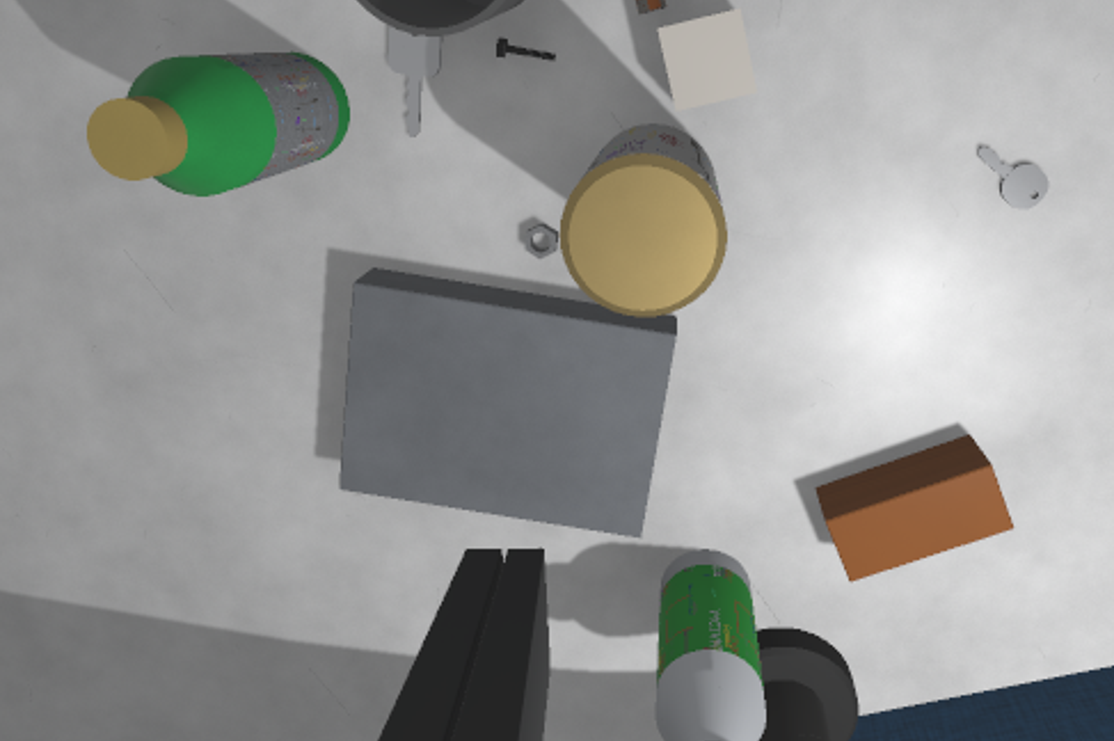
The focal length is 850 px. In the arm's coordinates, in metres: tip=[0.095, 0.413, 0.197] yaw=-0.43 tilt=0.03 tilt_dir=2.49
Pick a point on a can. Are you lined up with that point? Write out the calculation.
Can: pixel (646, 222)
Where the gripper would land: (617, 251)
Gap right in the image ≈ 0.011 m
Gap up in the image ≈ 0.012 m
Image right, in the arm's axes = (cos(yaw), sin(yaw)) = (cos(-0.43), sin(-0.43)) = (0.909, -0.417)
Image up, in the arm's axes = (-sin(yaw), cos(yaw)) = (0.417, 0.909)
Move = gap right × image right + gap up × image up = 0.011 × (0.909, -0.417) + 0.012 × (0.417, 0.909) = (0.015, 0.006) m
Target = tip + move = (0.095, 0.413) + (0.015, 0.006) = (0.110, 0.419) m
Length of the move = √(0.015² + 0.006²) = 0.016 m
Lined up (within 0.02 m)? 0.016 < 0.02, so yes
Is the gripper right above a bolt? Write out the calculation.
Bolt: pixel (520, 51)
Where the gripper would land: (617, 251)
Gap right in the image ≈ -0.056 m
Gap up in the image ≈ 0.074 m
Image right, in the arm's axes = (cos(yaw), sin(yaw)) = (cos(-0.43), sin(-0.43)) = (0.909, -0.417)
Image up, in the arm's axes = (-sin(yaw), cos(yaw)) = (0.417, 0.909)
Move = gap right × image right + gap up × image up = -0.056 × (0.909, -0.417) + 0.074 × (0.417, 0.909) = (-0.020, 0.091) m
Target = tip + move = (0.095, 0.413) + (-0.020, 0.091) = (0.075, 0.504) m
Length of the move = √((-0.020)² + 0.091²) = 0.093 m
Lined up (within 0.02 m)? 0.093 ≥ 0.02, so no
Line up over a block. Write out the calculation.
Block: pixel (707, 60)
Where the gripper would land: (617, 251)
Gap right in the image ≈ 0.037 m
Gap up in the image ≈ 0.070 m
Image right, in the arm's axes = (cos(yaw), sin(yaw)) = (cos(-0.43), sin(-0.43)) = (0.909, -0.417)
Image up, in the arm's axes = (-sin(yaw), cos(yaw)) = (0.417, 0.909)
Move = gap right × image right + gap up × image up = 0.037 × (0.909, -0.417) + 0.070 × (0.417, 0.909) = (0.063, 0.048) m
Target = tip + move = (0.095, 0.413) + (0.063, 0.048) = (0.158, 0.461) m
Length of the move = √(0.063² + 0.048²) = 0.079 m
Lined up to begin with (within 0.02 m)? 0.079 ≥ 0.02, so no
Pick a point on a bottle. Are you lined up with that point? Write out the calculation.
Bottle: pixel (220, 120)
Where the gripper would land: (617, 251)
Gap right in the image ≈ -0.157 m
Gap up in the image ≈ 0.051 m
Image right, in the arm's axes = (cos(yaw), sin(yaw)) = (cos(-0.43), sin(-0.43)) = (0.909, -0.417)
Image up, in the arm's axes = (-sin(yaw), cos(yaw)) = (0.417, 0.909)
Move = gap right × image right + gap up × image up = -0.157 × (0.909, -0.417) + 0.051 × (0.417, 0.909) = (-0.121, 0.112) m
Target = tip + move = (0.095, 0.413) + (-0.121, 0.112) = (-0.026, 0.525) m
Length of the move = √((-0.121)² + 0.112²) = 0.165 m
Lined up (within 0.02 m)? 0.165 ≥ 0.02, so no
